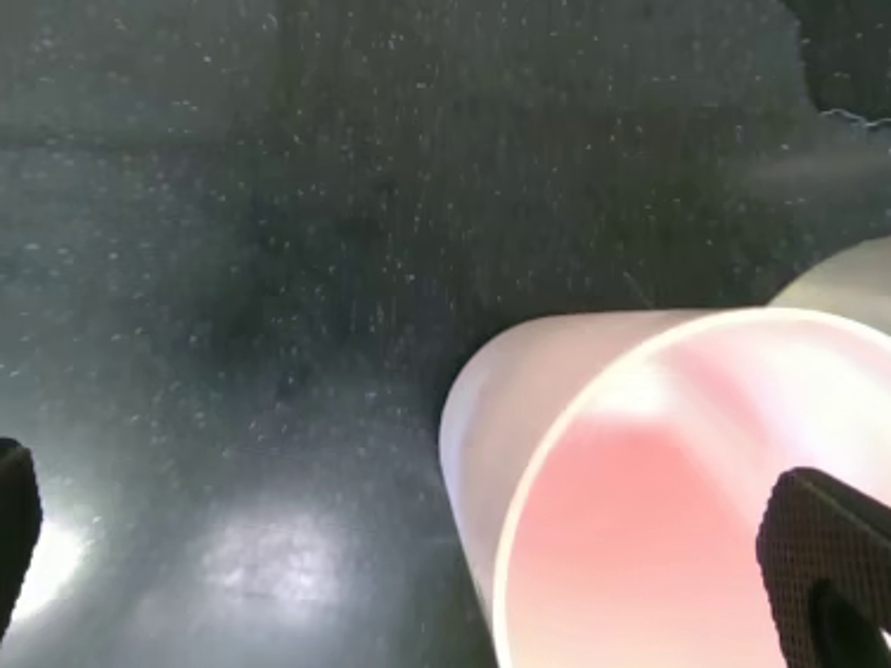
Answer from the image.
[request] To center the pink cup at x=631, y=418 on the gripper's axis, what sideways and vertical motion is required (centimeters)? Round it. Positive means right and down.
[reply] (6, 4)
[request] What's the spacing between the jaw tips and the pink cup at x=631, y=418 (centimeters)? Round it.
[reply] 11
